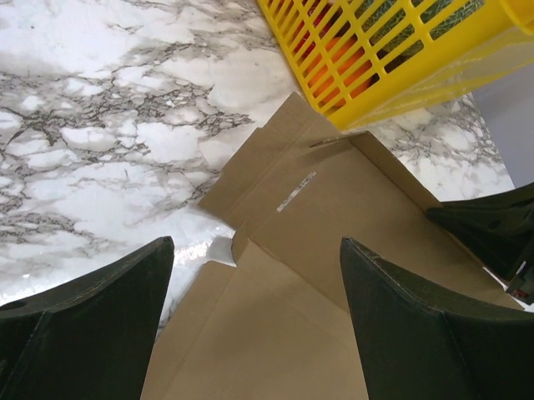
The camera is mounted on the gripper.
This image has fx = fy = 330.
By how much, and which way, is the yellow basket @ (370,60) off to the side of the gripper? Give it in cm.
10.6 to the right
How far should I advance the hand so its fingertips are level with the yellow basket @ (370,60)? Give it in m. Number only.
0.233
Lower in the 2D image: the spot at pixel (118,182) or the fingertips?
the fingertips
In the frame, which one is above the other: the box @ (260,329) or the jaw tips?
the jaw tips
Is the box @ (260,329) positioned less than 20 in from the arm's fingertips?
yep
